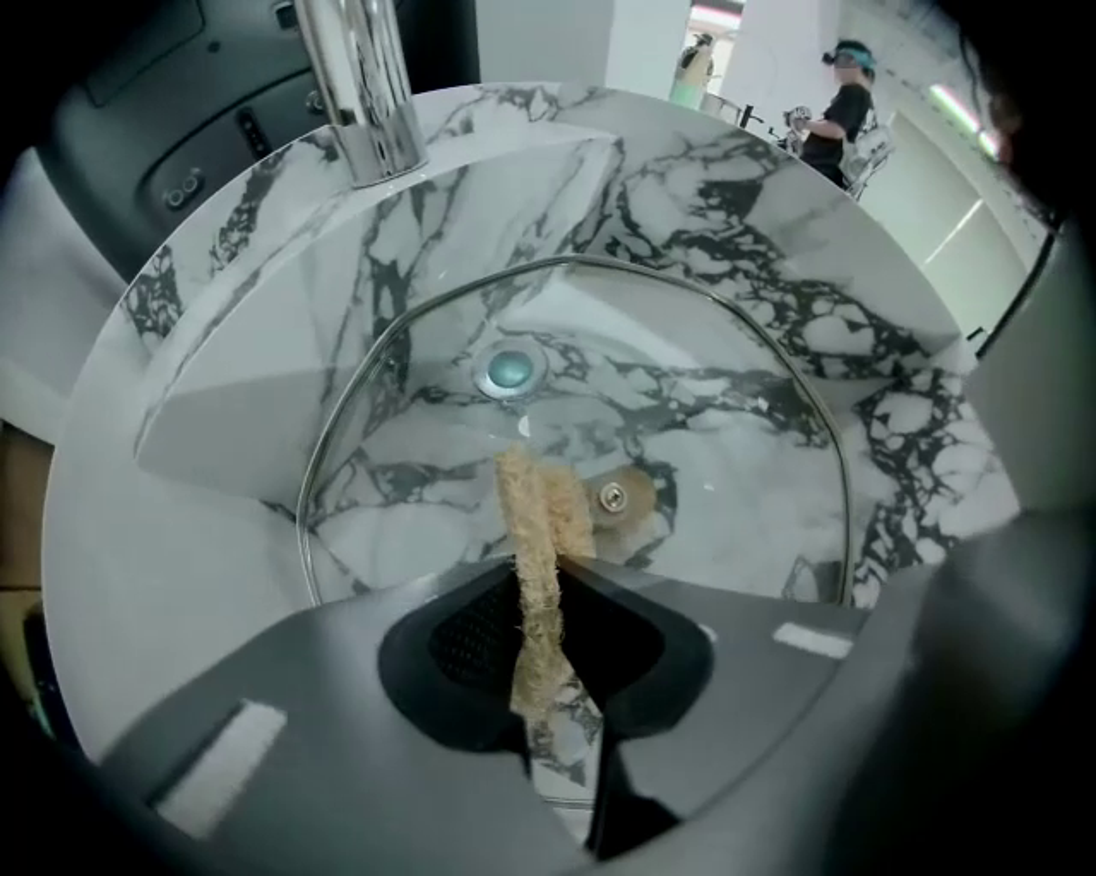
the drain at <511, 366> physical width	5.9 cm
estimated depth of the drain at <511, 366>	20.0 cm
